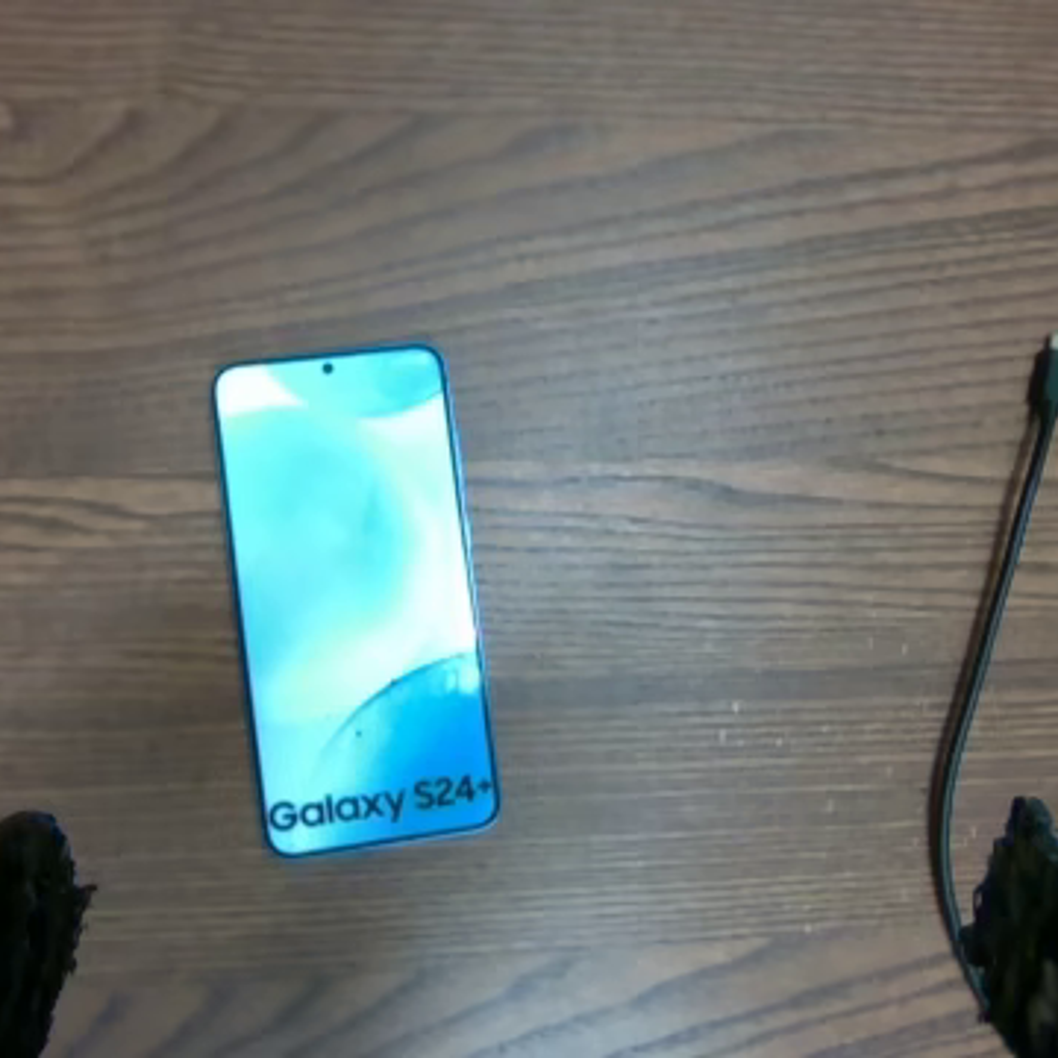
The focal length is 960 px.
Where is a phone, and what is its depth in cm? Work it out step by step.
Location: (339, 445)
Endpoints: (326, 353), (383, 840)
Size in the image = sqrt((383 - 326)^2 + (840 - 353)^2) = 490 px
True size: about 15.6 cm
Depth = focal length * true size / size in the image = 960 * 15.6 / 490 = 30.6 cm
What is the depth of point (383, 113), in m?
0.323
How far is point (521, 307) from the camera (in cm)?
32.5
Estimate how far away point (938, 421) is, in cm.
34.3
